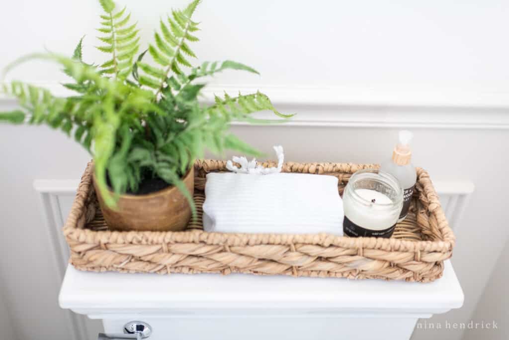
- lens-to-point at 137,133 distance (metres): 0.694
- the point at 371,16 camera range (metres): 0.811
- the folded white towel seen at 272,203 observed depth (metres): 0.769
